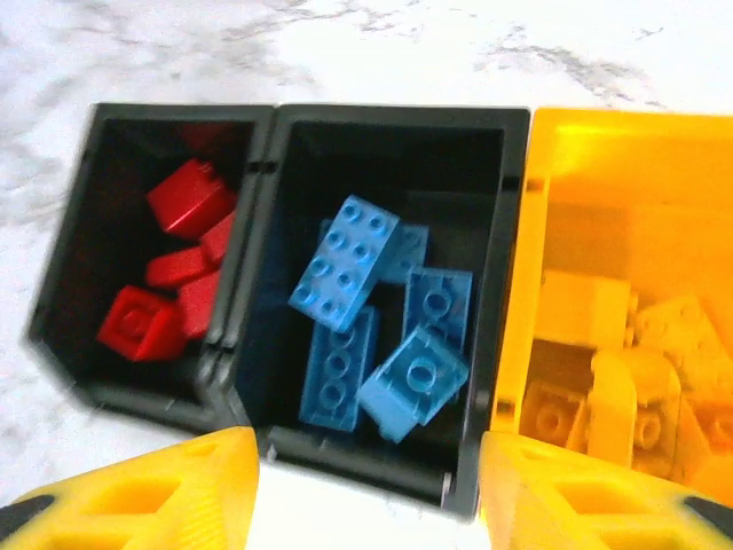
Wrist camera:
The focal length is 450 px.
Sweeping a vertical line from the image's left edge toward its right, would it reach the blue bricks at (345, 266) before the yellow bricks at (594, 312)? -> yes
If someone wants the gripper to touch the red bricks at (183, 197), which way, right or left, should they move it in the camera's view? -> left
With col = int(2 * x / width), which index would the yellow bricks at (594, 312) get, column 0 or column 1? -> column 1
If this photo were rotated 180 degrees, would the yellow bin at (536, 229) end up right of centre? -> no
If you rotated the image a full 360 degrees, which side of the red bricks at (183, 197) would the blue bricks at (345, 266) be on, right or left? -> right
